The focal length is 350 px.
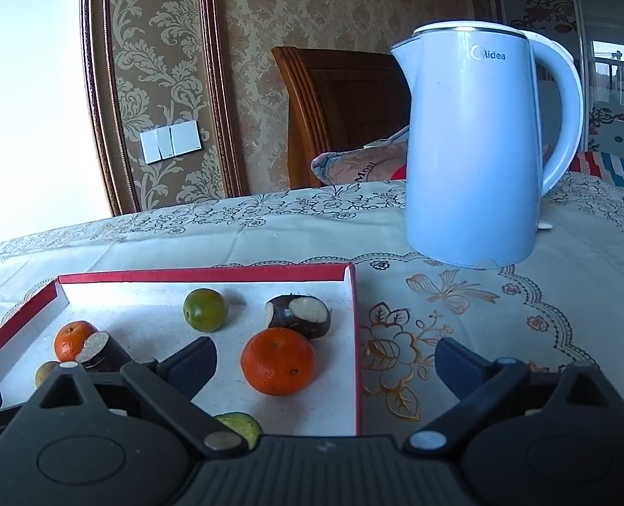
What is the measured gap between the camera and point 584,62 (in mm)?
2114

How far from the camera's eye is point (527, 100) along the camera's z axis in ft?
0.834

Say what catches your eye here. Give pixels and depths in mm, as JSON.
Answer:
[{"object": "light blue kettle", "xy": [477, 146], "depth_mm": 277}, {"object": "patterned tablecloth", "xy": [571, 310], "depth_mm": 225}]

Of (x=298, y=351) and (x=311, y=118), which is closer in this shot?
(x=298, y=351)

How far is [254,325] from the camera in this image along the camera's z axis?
26.4 cm

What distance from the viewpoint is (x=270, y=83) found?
1.127 m

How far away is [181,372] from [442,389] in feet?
0.509

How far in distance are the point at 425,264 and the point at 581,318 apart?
157 millimetres

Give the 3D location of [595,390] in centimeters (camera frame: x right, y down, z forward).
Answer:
(6.7, 3.3, 5.8)

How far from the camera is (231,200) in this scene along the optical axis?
23.14 inches

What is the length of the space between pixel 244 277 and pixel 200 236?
0.637 ft

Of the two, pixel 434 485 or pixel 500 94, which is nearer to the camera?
pixel 434 485

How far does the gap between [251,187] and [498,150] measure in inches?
39.29

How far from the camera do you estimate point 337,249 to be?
37.7 cm

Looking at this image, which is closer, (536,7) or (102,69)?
(102,69)

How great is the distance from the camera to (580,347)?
0.189m

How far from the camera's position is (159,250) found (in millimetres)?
428

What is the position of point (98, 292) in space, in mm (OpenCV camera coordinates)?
(-219, 39, 309)
